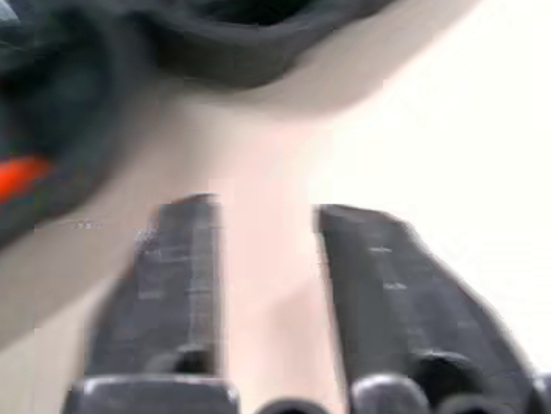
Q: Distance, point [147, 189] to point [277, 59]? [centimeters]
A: 5.0 centimeters
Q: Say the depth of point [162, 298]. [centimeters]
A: 7.4 centimeters
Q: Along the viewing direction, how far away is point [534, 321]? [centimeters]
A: 16.2 centimeters
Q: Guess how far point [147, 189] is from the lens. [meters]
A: 0.161 meters
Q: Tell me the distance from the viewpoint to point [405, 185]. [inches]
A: 6.8 inches
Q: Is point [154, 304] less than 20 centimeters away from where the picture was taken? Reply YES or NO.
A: YES
